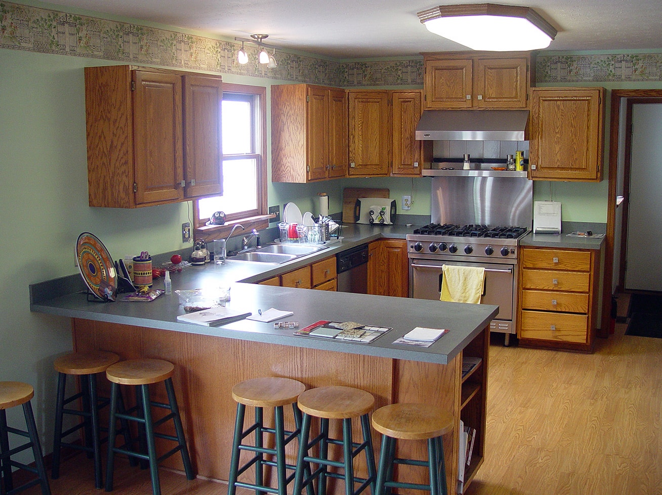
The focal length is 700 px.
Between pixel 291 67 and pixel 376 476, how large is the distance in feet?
12.4

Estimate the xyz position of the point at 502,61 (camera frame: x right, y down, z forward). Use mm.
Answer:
(1421, -1536, 5773)

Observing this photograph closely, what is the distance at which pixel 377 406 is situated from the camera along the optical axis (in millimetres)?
3150

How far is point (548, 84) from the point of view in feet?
19.7

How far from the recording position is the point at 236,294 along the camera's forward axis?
3.85 metres

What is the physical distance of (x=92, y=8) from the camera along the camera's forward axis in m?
3.73

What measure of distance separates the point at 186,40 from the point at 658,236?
5873 millimetres

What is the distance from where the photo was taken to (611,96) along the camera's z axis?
585cm

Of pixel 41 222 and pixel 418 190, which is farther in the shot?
pixel 418 190

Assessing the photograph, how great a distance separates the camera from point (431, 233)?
6.06 metres

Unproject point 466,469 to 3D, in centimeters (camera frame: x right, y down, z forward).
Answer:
(67, 109, 343)

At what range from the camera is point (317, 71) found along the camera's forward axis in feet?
20.5

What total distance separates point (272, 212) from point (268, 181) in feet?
0.86

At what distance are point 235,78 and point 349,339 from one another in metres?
2.80

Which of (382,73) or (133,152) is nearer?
(133,152)

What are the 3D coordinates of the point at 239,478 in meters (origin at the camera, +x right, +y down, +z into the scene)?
(-0.46, 1.17, 3.53)

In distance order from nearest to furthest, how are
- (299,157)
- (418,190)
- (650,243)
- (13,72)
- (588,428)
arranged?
(13,72)
(588,428)
(299,157)
(418,190)
(650,243)

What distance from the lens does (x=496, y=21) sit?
12.4ft

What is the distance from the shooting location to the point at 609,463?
3777 millimetres

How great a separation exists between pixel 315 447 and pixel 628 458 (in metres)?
1.80

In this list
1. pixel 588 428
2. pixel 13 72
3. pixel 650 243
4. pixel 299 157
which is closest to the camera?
pixel 13 72

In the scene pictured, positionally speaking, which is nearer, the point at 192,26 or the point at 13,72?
the point at 13,72

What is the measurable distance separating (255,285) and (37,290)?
1.17 m
